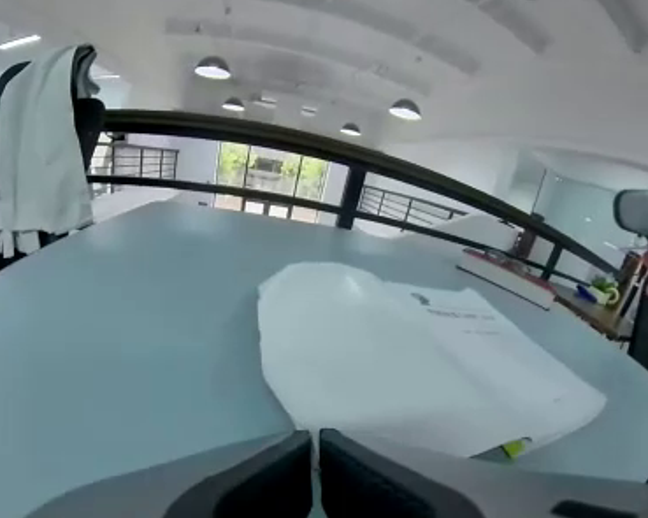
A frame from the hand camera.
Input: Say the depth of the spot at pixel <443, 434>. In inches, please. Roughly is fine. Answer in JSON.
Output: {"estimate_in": 6}
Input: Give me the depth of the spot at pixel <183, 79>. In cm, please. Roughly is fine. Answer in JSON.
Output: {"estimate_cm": 457}
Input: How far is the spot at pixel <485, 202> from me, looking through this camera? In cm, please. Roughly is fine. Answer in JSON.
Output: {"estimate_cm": 108}
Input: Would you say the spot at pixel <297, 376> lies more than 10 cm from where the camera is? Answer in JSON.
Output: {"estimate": true}
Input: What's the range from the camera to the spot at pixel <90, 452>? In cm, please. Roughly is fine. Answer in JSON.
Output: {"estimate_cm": 8}
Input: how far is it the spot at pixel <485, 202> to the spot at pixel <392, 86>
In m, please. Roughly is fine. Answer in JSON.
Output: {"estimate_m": 5.36}
